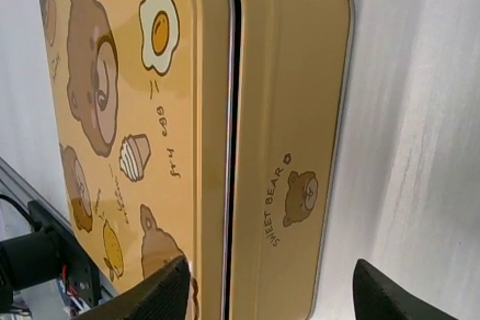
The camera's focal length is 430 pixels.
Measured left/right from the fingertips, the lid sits 5.1 cm to the left.
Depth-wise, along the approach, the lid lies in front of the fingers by 6.8 cm.
